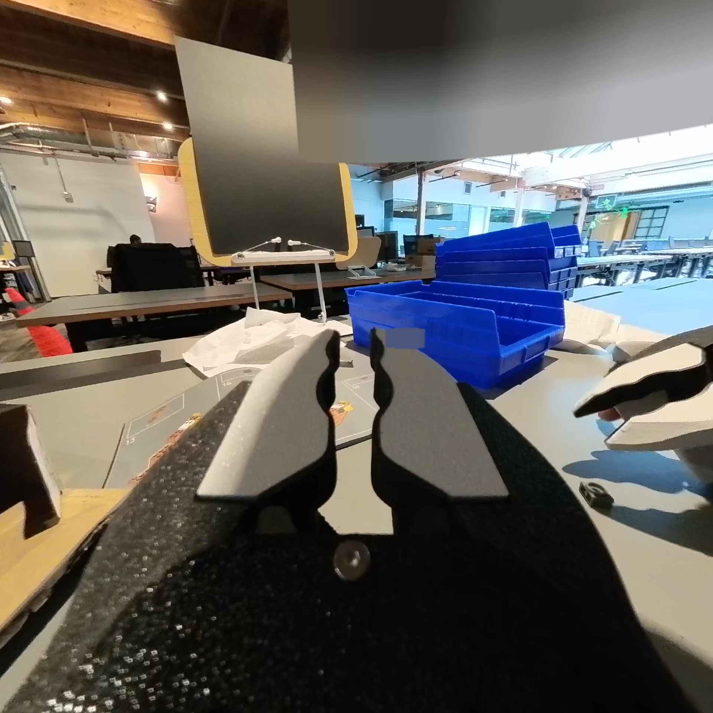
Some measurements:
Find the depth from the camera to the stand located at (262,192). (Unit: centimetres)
~60.3 cm
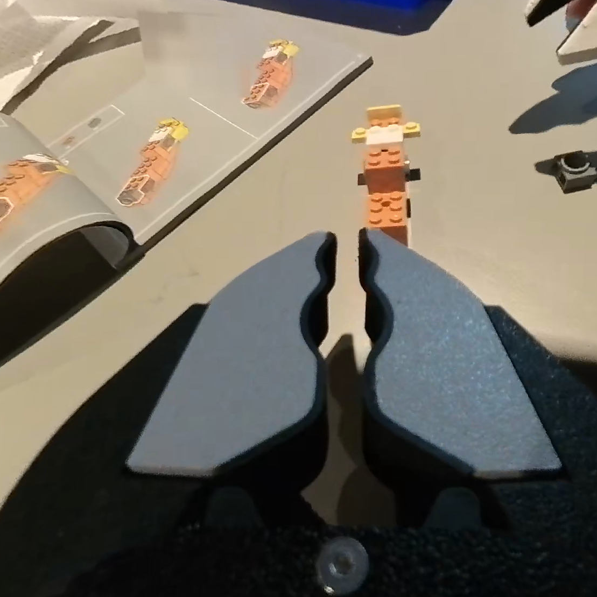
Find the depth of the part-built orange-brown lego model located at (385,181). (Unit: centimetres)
~17.6 cm
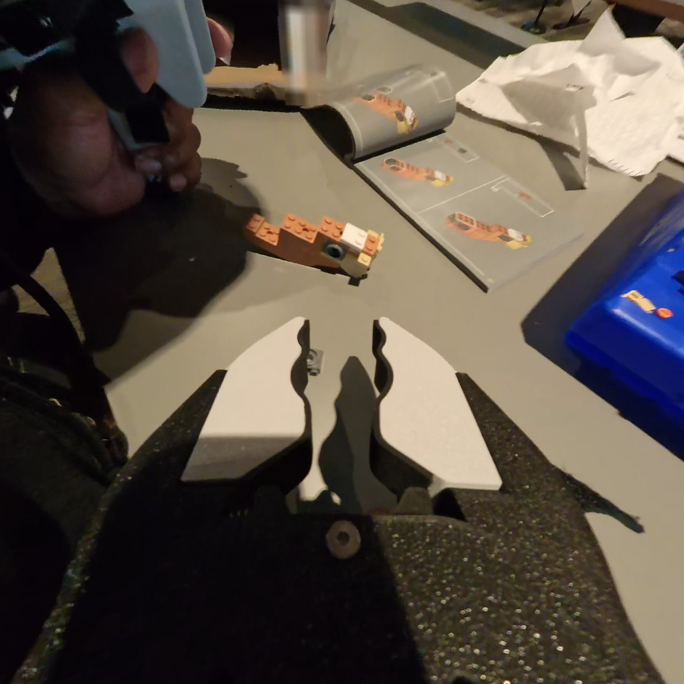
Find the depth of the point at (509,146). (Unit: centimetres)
~31.7 cm
